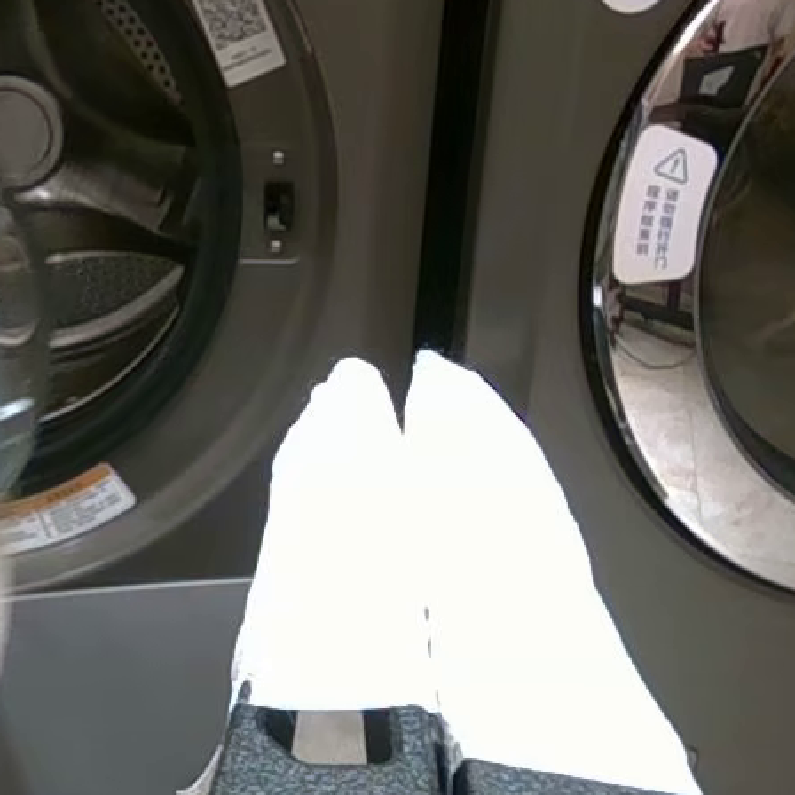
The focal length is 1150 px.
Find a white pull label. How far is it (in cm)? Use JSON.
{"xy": [675, 164], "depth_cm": 70.3}
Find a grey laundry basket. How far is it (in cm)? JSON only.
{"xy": [98, 740], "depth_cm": 87.9}
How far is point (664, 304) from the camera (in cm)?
74.4
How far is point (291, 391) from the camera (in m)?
0.79
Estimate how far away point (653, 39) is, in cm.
67.3
